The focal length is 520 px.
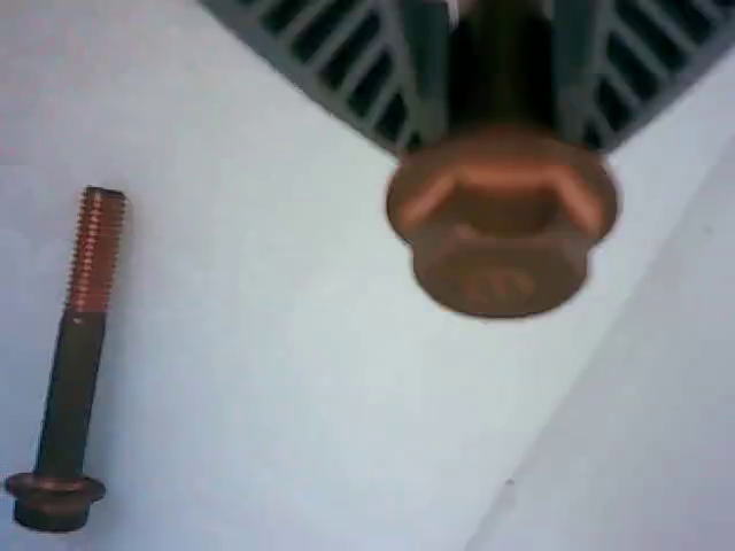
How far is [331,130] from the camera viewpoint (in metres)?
0.24

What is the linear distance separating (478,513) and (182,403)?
0.15 metres

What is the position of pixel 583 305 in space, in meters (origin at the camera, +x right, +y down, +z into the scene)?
(0.101, 0.014, 0.243)

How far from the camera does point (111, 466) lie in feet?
0.79

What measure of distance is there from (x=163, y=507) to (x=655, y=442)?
22.9 cm

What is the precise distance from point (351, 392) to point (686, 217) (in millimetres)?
177

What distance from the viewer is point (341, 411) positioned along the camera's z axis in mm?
241

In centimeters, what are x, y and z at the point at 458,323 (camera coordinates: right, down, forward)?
(4.3, 2.2, 24.2)

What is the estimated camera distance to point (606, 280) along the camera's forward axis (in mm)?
243

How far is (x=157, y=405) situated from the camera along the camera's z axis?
241mm

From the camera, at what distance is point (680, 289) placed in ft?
0.80

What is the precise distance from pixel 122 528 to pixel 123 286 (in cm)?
11.1

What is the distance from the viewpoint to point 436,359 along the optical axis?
0.24m

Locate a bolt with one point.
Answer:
(502, 230)

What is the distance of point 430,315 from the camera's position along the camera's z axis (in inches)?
9.51
